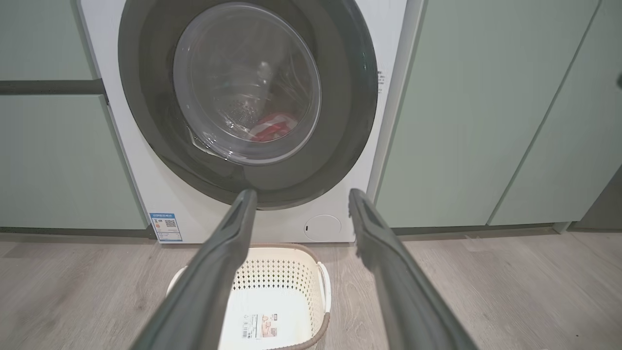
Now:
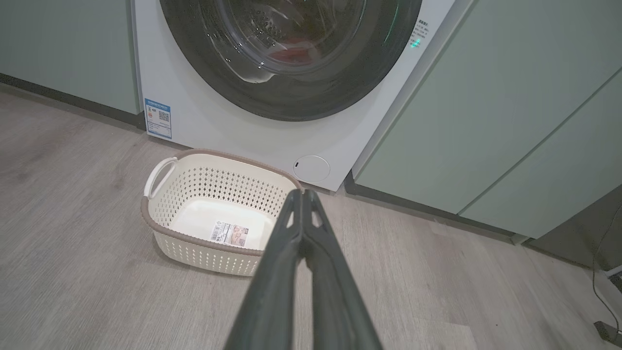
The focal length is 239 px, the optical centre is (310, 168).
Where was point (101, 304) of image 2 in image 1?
out of view
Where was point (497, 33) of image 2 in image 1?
[447, 55]
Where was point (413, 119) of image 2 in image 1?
[401, 152]
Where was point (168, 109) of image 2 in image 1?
[172, 216]
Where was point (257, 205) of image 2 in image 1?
[279, 284]
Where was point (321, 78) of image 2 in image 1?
[301, 147]
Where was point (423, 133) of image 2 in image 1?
[417, 162]
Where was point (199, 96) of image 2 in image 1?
[197, 196]
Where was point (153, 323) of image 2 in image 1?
out of view
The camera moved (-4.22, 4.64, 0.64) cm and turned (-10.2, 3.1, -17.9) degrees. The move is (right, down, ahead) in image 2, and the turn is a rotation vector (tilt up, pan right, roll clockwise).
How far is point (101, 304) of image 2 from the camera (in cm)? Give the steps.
Match in image 1: out of view, so can't triangulate
Depth ≈ 40.2 cm
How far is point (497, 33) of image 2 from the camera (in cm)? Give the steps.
Match in image 1: (447, 55)
Lens distortion: too large to triangulate
Depth ≈ 46.8 cm
